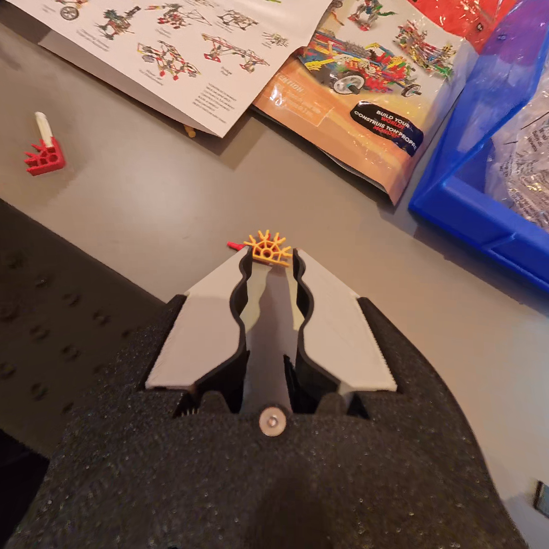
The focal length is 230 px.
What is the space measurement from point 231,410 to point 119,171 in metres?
0.199

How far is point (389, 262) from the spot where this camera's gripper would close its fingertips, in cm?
10.6

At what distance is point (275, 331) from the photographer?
0.171m

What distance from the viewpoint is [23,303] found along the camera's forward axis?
0.450 feet

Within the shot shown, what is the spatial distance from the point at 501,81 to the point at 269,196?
17.0 cm

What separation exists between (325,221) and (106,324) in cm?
17.4

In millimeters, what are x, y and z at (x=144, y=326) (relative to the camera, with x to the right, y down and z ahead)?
(-81, 33, 144)

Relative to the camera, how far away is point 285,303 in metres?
0.176

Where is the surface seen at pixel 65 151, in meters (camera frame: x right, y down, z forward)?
(-0.163, -0.096, 0.180)

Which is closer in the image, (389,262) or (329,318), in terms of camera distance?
(329,318)

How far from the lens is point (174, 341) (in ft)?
0.244

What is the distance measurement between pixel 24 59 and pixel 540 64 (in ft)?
1.172

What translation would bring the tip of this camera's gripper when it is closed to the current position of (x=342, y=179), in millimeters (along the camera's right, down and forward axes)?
(61, -70, 55)

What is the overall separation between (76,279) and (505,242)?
11.34 inches

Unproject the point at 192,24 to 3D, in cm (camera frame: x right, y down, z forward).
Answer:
(-7.0, -21.2, 19.6)

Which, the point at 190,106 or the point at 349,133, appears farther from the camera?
the point at 349,133

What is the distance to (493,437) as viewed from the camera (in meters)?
0.174

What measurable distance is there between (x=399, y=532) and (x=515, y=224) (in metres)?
0.200

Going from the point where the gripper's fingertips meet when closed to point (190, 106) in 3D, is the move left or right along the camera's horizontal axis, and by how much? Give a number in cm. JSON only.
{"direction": "left", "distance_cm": 6.5}

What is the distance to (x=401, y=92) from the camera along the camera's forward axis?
226 mm

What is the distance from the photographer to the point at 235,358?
0.228ft

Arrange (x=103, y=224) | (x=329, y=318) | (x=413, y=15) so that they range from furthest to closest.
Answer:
1. (x=413, y=15)
2. (x=103, y=224)
3. (x=329, y=318)

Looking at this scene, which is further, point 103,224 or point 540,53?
point 103,224

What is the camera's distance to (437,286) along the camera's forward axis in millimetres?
196

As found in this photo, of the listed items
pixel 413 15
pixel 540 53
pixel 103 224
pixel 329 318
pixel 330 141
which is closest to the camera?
pixel 329 318

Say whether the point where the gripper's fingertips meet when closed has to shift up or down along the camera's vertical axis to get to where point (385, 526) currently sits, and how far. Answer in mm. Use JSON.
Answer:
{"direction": "down", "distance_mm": 57}

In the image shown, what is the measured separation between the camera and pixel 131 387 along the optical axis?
6.2 centimetres
